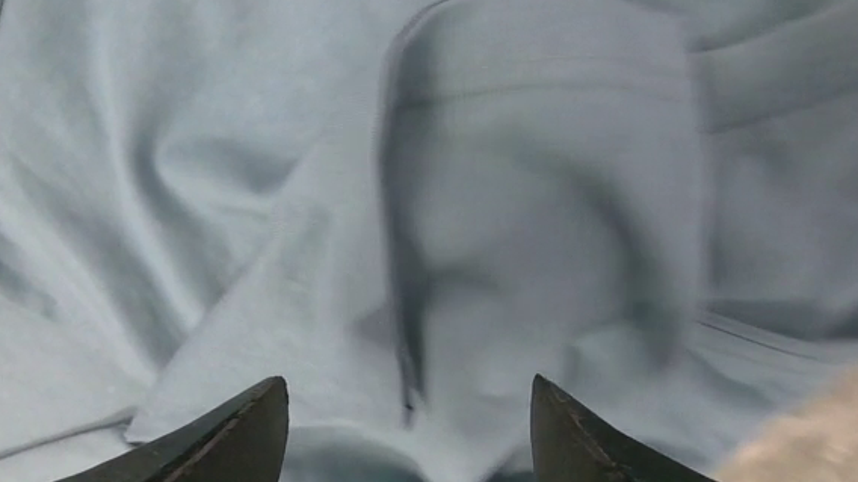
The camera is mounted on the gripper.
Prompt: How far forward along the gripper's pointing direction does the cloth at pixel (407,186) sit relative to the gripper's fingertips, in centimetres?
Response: About 6.1 centimetres.

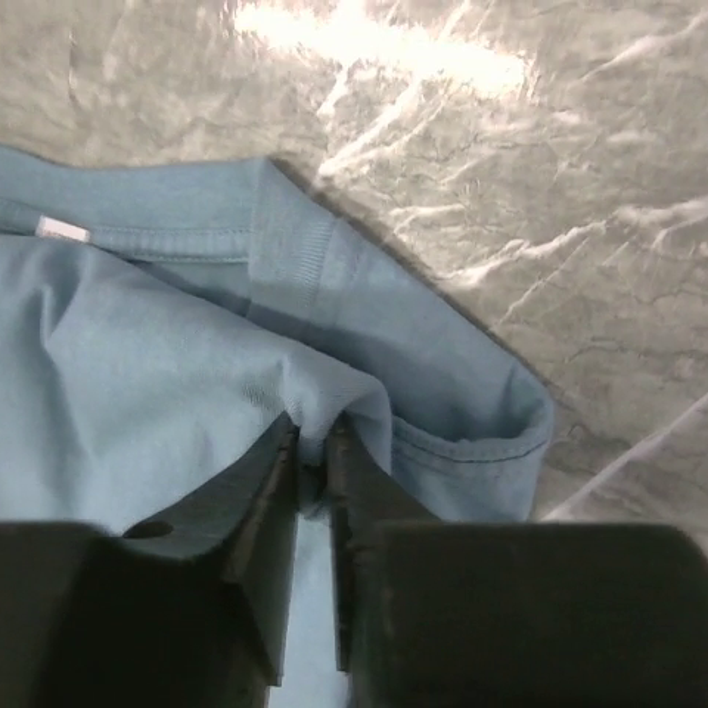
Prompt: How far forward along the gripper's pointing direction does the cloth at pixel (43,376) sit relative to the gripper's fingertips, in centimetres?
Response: About 3.1 centimetres.

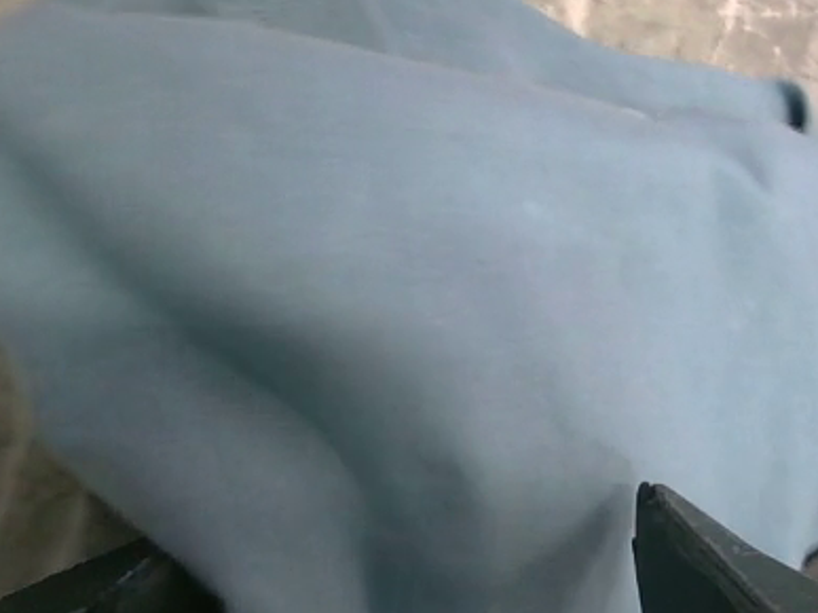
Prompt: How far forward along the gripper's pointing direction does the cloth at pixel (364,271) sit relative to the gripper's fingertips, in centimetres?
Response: About 2.0 centimetres.

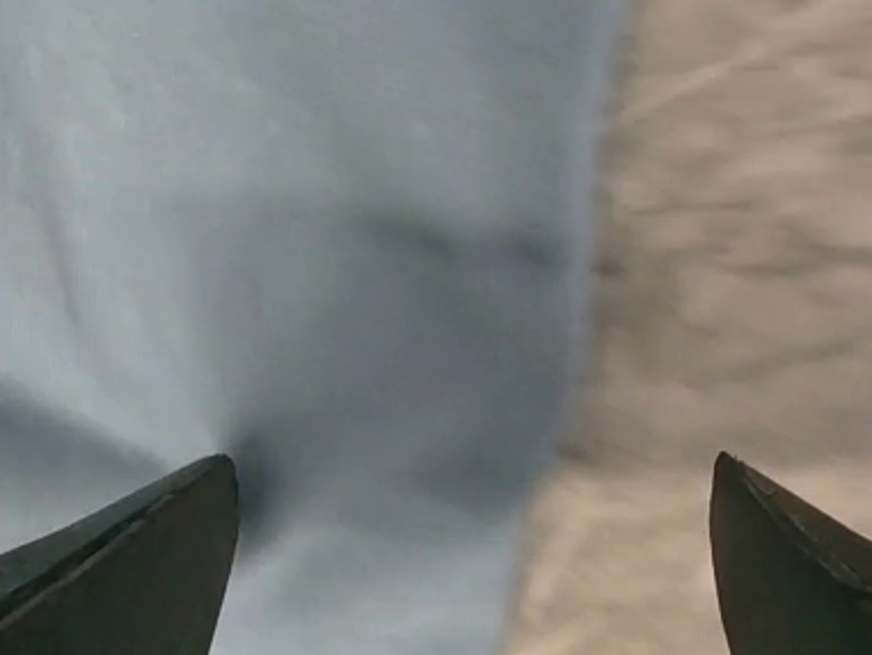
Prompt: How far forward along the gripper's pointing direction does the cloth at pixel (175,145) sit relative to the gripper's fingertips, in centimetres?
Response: About 2.8 centimetres.

